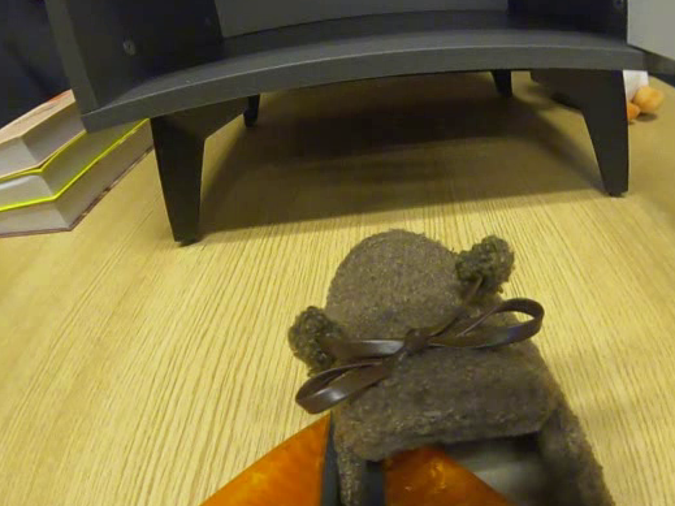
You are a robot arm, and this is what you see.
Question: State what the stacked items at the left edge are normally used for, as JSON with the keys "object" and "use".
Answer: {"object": "books", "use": "reading"}

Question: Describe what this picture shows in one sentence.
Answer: A fuzzy brown item with a leather-like bow and two pom-poms is at an orange gripper, in front of a dark grey piece of furniture on legs, with a stack of books to the left on a light wood-grain surface.

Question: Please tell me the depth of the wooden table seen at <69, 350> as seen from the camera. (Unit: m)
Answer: From the look of it, the wooden table seen at <69, 350> is 0.215m from the camera.

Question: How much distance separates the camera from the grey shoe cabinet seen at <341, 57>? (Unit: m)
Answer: The distance between the lens and the grey shoe cabinet seen at <341, 57> is 0.184m.

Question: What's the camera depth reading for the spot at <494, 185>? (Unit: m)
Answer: Along the camera's viewing axis, the spot at <494, 185> is 0.288m out.

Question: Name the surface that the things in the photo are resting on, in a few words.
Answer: A light wood-grain surface

